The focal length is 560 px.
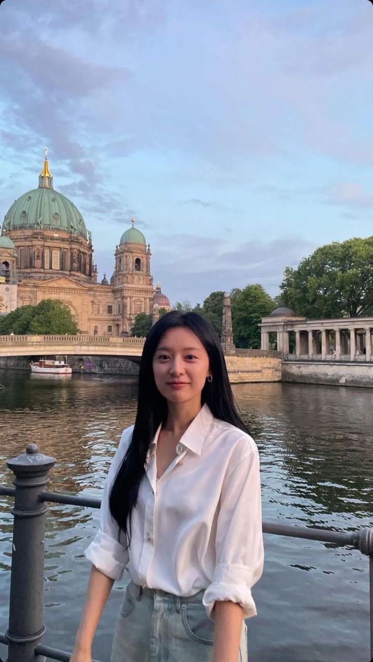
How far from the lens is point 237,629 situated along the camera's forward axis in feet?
6.05

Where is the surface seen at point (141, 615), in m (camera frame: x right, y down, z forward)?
(-0.16, 1.04, 2.05)

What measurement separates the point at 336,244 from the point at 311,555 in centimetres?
4740

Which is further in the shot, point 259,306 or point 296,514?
point 259,306

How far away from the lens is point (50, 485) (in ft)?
39.6

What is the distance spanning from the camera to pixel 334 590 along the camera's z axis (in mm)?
7402

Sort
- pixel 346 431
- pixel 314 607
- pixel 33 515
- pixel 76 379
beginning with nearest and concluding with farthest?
pixel 33 515 < pixel 314 607 < pixel 346 431 < pixel 76 379

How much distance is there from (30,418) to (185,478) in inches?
881

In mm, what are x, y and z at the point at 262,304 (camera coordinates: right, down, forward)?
(8225, -2896, 60531)

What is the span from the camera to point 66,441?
17.9m

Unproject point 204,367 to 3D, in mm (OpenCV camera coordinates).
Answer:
(74, 146, 2244)

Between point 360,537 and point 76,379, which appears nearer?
point 360,537

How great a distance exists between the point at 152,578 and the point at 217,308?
217ft

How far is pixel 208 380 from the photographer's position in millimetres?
2320

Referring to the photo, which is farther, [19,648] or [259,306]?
[259,306]

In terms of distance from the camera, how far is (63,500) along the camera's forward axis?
2768mm

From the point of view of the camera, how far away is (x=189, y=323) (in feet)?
7.43

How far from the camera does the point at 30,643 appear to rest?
288 cm

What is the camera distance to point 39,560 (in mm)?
2910

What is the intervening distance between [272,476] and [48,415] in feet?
44.5

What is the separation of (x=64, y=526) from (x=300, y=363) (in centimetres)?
4163

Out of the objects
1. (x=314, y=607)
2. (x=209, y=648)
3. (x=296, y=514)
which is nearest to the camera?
(x=209, y=648)

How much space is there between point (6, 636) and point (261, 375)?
46339mm
